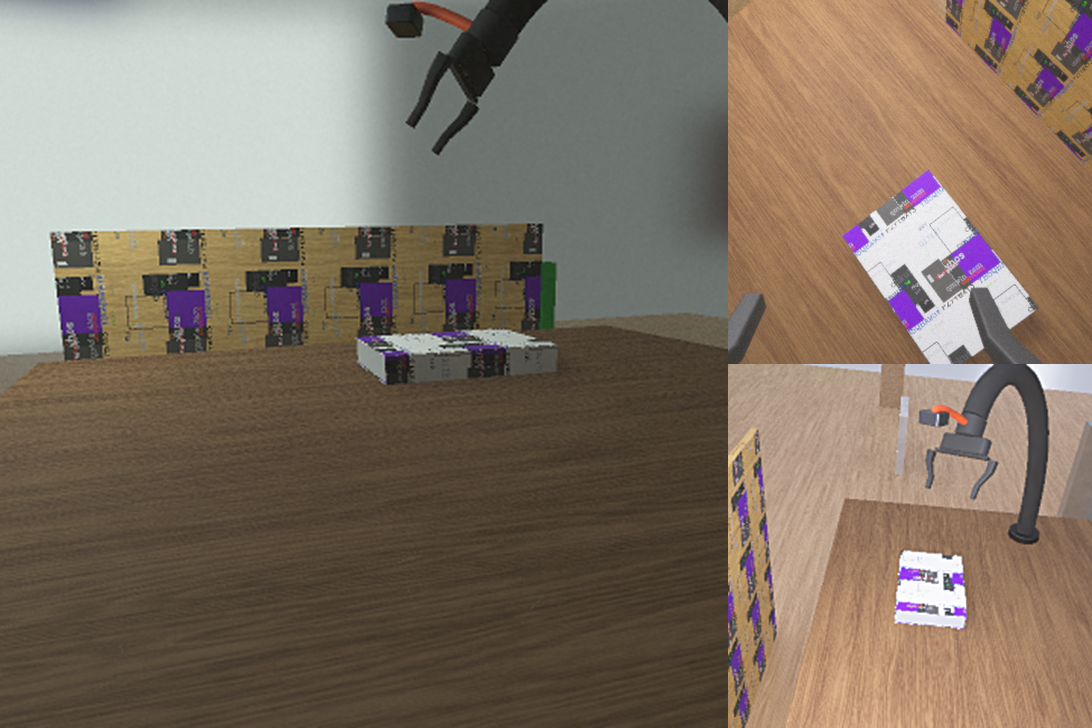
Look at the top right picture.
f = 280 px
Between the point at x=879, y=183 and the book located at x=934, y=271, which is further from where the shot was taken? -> The point at x=879, y=183.
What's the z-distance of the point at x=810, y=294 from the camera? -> About 42.3 cm from the camera.
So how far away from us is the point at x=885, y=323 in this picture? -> It's about 40.7 cm away.
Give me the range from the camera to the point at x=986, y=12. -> Looks like 80.0 cm.
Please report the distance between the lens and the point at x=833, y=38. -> About 47.8 cm.
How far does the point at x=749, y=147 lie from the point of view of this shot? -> Around 46.6 cm.
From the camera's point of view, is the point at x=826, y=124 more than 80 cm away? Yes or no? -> no
